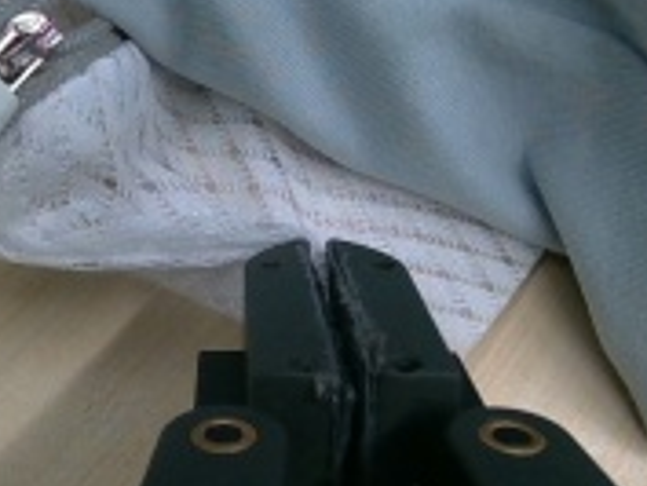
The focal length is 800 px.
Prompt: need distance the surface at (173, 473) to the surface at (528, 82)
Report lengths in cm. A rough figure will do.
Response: 9cm.

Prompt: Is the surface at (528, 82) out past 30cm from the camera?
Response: No.

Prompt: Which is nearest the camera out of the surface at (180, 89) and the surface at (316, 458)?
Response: The surface at (316, 458).

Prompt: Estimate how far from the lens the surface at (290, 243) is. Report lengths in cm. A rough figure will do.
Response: 10cm.

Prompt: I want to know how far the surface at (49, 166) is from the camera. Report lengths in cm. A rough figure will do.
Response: 9cm.

